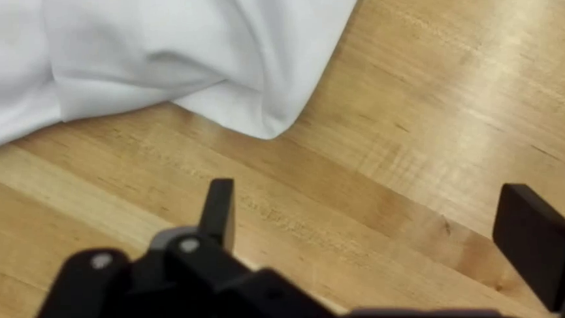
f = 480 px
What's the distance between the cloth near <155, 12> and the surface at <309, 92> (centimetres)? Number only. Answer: 8.5
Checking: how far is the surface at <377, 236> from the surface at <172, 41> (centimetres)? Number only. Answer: 16.3
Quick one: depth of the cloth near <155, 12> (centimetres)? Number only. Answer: 23.2
